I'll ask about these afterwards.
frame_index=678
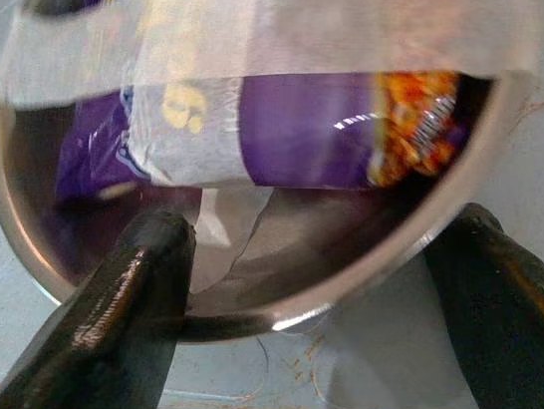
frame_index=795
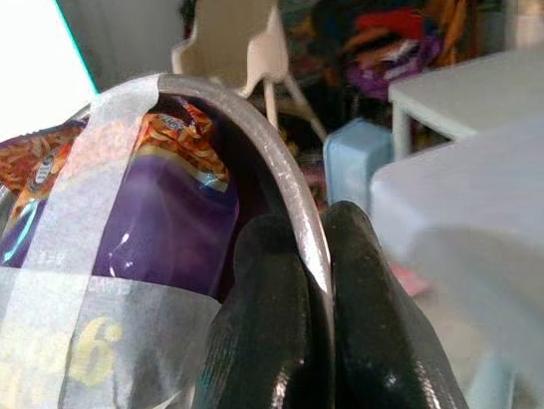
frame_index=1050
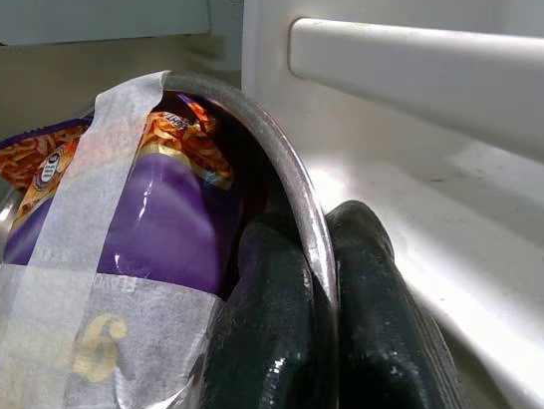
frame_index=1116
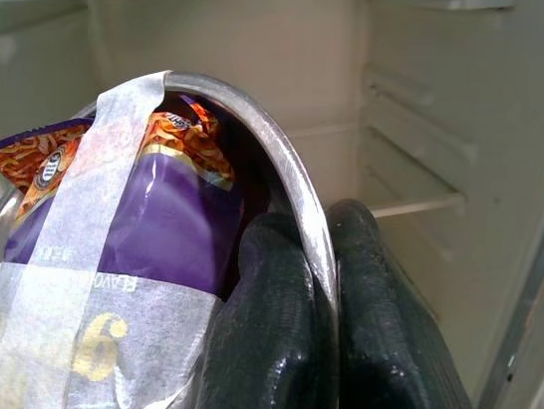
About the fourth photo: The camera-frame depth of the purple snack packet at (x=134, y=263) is 9.6 cm.
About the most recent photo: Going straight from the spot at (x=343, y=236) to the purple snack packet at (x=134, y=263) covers 4.9 cm.
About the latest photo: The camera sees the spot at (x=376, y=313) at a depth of 6.1 cm.
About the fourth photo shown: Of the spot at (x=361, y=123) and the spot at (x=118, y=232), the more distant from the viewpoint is the spot at (x=361, y=123).
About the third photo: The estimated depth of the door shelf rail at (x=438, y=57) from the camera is 9.8 cm.
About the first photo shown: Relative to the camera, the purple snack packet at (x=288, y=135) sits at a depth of 8.5 cm.
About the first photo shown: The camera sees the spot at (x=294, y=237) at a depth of 11.3 cm.
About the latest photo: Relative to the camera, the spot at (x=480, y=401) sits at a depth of 37.2 cm.
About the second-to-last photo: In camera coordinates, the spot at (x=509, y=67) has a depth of 8.2 cm.
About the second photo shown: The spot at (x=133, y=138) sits 11.1 cm from the camera.
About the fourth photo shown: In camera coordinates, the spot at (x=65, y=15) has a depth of 37.8 cm.
